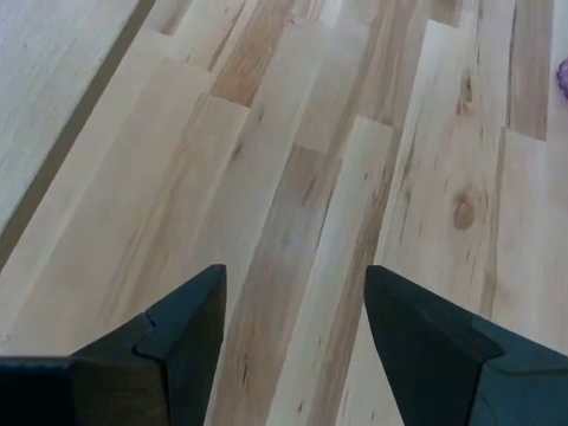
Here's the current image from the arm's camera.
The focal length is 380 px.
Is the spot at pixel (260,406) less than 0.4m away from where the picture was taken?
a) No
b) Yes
b)
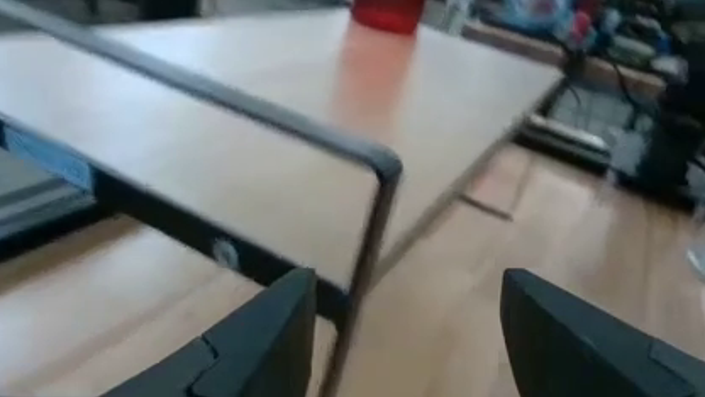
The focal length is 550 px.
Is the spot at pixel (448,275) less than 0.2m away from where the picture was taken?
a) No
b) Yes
a)
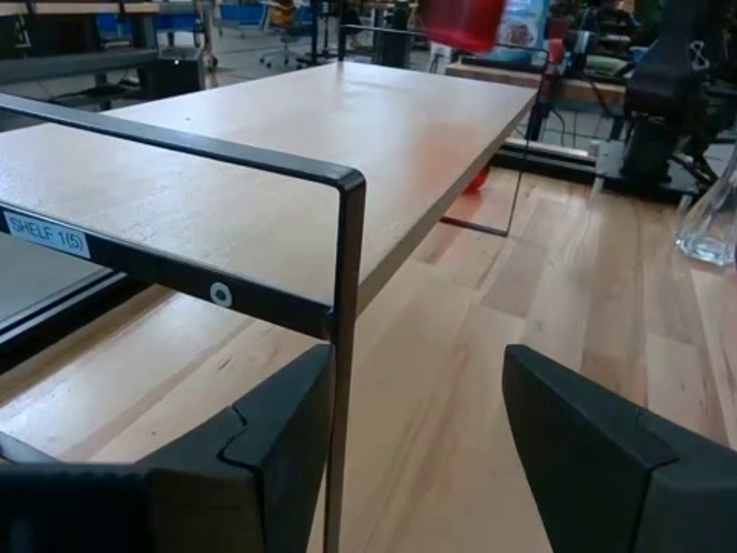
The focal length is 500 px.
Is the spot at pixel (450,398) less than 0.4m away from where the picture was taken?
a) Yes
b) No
a)
